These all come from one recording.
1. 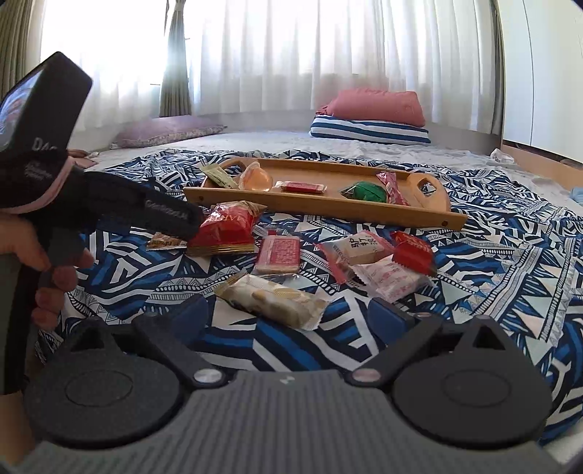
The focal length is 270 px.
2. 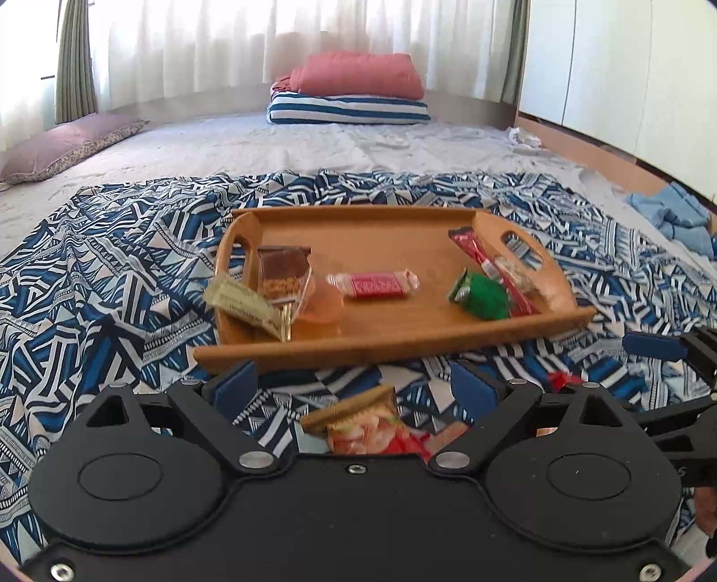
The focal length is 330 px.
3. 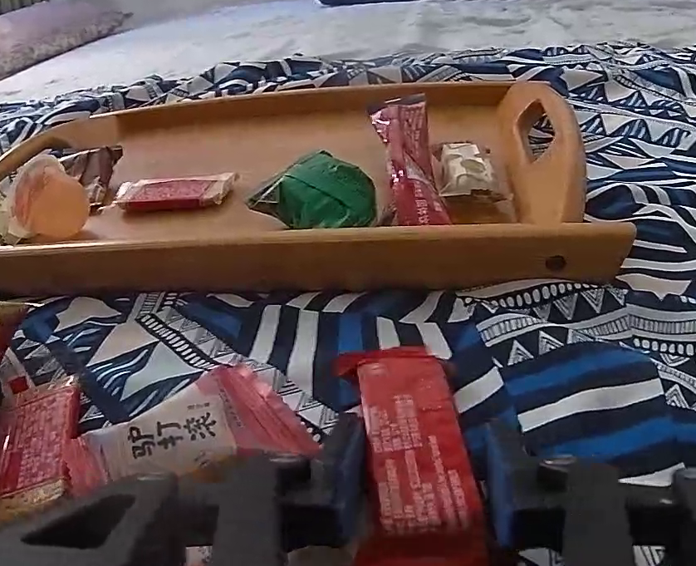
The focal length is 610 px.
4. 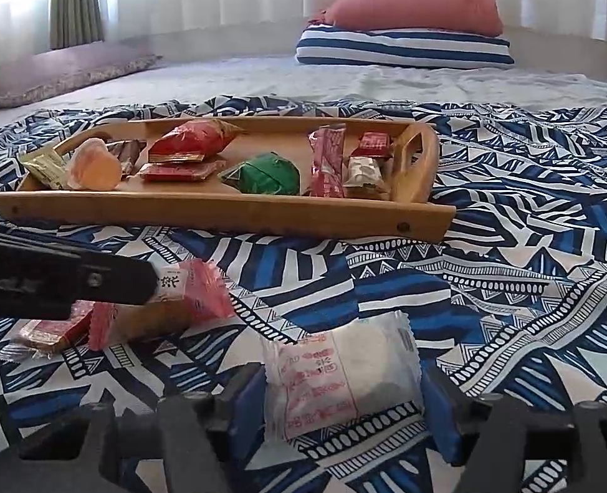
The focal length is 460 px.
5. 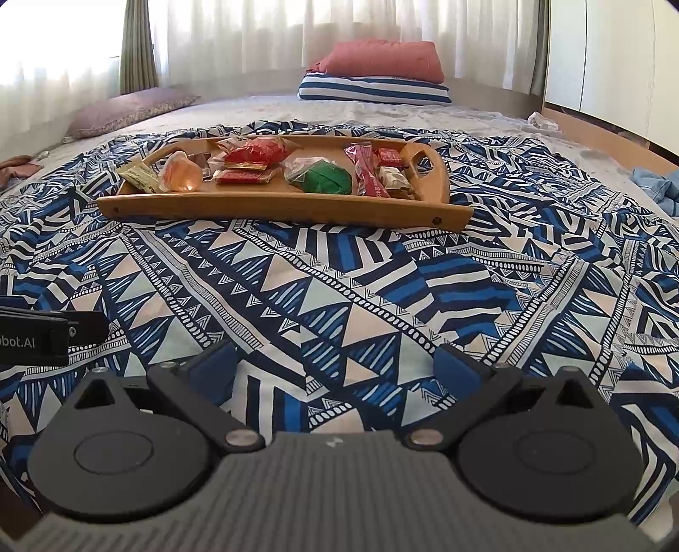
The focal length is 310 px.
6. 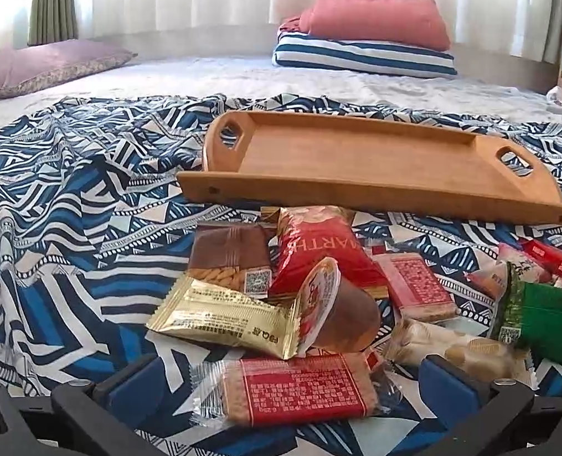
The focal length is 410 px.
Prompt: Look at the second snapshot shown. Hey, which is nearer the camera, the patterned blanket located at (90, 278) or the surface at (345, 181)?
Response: the patterned blanket located at (90, 278)

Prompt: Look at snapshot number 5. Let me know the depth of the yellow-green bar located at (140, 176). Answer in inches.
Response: Looks like 11.9 inches.

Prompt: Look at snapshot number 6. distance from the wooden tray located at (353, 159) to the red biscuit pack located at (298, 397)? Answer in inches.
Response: It comes to 12.7 inches.

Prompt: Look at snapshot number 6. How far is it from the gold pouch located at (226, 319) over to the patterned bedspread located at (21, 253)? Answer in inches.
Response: ~6.4 inches

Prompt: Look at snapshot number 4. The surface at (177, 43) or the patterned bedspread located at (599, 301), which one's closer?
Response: The patterned bedspread located at (599, 301) is closer.

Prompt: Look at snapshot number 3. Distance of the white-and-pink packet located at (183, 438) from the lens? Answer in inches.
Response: Around 6.1 inches.

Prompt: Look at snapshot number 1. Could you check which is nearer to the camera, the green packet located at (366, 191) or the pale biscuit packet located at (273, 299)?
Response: The pale biscuit packet is closer.

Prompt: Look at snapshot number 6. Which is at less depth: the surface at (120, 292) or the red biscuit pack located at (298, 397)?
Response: Looks like the red biscuit pack located at (298, 397).

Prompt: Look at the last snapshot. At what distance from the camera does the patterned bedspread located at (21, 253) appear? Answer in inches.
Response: Close to 9.5 inches.

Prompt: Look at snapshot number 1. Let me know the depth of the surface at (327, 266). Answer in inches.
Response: It's roughly 8.8 inches from the lens.

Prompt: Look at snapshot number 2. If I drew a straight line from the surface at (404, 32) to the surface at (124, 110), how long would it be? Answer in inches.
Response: I get 57.1 inches.

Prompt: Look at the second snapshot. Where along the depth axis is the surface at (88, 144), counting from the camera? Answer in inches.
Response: The surface at (88, 144) sits about 34.8 inches away.

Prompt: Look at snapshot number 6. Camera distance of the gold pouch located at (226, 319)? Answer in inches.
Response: Estimated at 7.5 inches.

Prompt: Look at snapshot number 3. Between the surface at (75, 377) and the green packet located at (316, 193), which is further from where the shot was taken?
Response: The green packet located at (316, 193) lies farther out.

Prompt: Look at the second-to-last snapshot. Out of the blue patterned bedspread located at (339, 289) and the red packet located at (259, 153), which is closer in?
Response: I'd say the blue patterned bedspread.

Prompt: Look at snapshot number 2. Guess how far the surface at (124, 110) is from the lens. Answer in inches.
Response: Depth: 47.5 inches.

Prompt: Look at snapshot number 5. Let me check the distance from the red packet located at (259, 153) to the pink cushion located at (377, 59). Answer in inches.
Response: Best guess: 45.1 inches.

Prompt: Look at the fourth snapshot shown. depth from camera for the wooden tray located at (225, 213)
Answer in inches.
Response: It's roughly 12.0 inches from the lens.

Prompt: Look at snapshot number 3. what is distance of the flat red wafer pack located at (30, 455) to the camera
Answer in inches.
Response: The flat red wafer pack located at (30, 455) sits about 7.0 inches away.

